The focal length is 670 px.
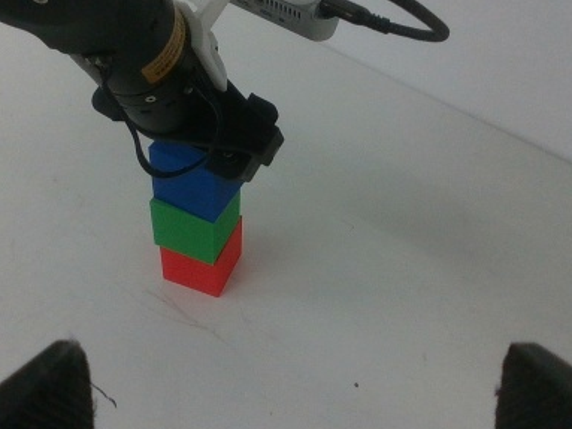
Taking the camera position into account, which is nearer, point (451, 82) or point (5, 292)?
point (5, 292)

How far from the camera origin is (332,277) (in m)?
0.59

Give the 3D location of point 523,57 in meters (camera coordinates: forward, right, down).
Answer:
(0.658, 0.228, -0.151)

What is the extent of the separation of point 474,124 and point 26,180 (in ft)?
1.51

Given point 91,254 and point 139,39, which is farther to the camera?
point 91,254

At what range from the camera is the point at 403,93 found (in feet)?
2.46

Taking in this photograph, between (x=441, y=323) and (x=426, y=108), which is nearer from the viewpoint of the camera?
(x=441, y=323)

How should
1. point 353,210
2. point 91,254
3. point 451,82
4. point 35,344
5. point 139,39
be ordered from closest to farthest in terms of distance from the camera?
point 139,39, point 35,344, point 91,254, point 353,210, point 451,82

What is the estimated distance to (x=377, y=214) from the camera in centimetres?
63.6

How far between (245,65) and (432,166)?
9.57 inches

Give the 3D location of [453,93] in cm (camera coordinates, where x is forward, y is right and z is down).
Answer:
(73.4, 18.0, -13.0)

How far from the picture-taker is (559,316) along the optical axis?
0.58 meters

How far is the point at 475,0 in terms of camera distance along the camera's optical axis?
0.65 meters

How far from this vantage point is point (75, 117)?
680mm

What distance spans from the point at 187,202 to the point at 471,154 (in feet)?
1.14

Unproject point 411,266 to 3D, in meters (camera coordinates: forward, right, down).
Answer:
(0.601, 0.110, 0.046)

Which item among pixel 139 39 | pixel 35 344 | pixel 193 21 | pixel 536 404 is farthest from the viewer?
pixel 35 344

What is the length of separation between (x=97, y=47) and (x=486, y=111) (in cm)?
53.2

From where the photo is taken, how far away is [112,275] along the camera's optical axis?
564 millimetres

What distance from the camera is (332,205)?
638 mm

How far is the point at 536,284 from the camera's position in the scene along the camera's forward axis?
0.60 meters

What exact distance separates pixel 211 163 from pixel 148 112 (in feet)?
0.24

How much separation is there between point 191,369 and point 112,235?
14.9cm
